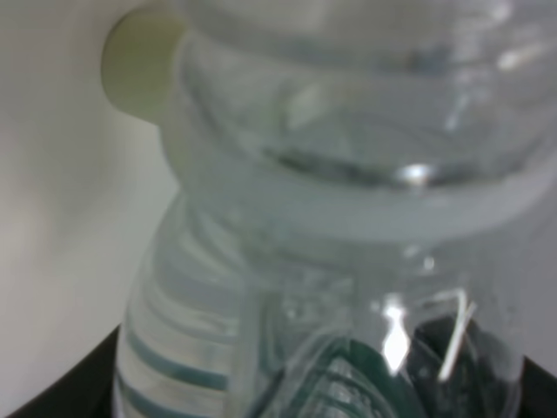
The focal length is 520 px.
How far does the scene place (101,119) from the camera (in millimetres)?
265

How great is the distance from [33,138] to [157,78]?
65mm

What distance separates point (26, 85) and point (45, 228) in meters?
0.067

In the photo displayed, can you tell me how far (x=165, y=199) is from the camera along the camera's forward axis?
0.358 metres

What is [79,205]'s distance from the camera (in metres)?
0.266

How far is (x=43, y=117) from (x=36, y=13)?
0.042m

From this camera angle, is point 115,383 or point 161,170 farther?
point 161,170

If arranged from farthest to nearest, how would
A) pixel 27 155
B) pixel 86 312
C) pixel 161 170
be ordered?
pixel 161 170 → pixel 27 155 → pixel 86 312

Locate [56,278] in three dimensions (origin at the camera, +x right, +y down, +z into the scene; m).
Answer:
(-0.109, 0.033, 0.262)

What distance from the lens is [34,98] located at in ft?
0.713

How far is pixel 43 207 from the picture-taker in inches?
9.46

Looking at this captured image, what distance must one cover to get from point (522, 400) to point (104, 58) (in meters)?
0.229

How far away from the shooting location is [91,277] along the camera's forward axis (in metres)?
0.294

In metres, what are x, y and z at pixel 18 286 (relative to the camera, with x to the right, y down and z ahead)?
(-0.115, 0.033, 0.237)

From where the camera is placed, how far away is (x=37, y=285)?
9.83 inches

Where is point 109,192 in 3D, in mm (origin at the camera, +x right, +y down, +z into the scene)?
(-91, -11, 288)

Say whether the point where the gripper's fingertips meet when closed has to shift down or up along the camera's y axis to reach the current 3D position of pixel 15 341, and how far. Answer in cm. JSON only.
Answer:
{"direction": "down", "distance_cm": 2.9}

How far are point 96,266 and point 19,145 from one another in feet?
0.319

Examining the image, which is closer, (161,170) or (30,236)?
(30,236)

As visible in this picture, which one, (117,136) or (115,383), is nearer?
(115,383)

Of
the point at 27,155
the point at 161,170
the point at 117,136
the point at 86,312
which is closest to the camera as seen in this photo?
the point at 86,312

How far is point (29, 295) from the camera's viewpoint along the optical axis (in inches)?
9.66

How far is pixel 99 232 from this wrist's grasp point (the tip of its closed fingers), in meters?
0.199

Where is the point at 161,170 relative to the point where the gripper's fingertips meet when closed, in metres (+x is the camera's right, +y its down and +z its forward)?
(-0.079, -0.058, 0.219)

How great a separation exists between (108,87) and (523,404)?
0.229 meters

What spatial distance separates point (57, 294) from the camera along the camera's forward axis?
0.267 meters
